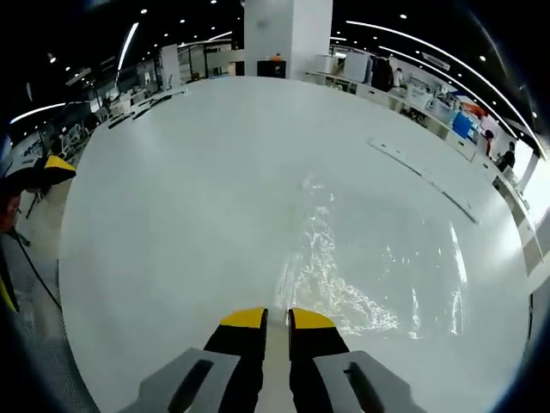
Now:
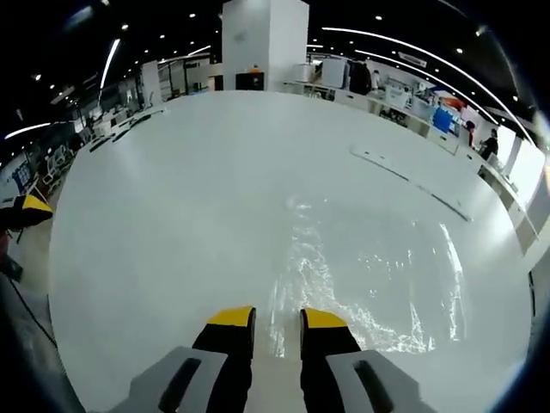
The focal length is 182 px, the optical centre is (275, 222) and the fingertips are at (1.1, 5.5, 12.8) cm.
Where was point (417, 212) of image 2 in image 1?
[427, 207]
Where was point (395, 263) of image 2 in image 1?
[402, 258]
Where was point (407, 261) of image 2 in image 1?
[414, 257]
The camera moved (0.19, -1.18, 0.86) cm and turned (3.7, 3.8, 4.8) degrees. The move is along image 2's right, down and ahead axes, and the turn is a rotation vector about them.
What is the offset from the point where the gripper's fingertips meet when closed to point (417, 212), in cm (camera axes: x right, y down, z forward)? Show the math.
Same point in image 1: (427, 207)
Lens distortion: too large to triangulate
Depth by eye ~ 21.5 cm
Right of the camera ~ 21.5 cm
Down from the camera ~ -1.4 cm
Offset = (right, down, depth) - fingertips = (21.5, -1.4, 21.5) - (1.1, 5.5, 12.8) = (20.4, -6.9, 8.7) cm
Between the fingers? no
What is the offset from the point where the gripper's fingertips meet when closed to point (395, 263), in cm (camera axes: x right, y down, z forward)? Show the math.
Same point in image 1: (402, 258)
Lens distortion: too large to triangulate
Depth by eye ~ 15.9 cm
Right of the camera ~ 12.7 cm
Down from the camera ~ 4.4 cm
Offset = (right, down, depth) - fingertips = (12.7, 4.4, 15.9) - (1.1, 5.5, 12.8) = (11.6, -1.1, 3.1) cm
Between the fingers? no
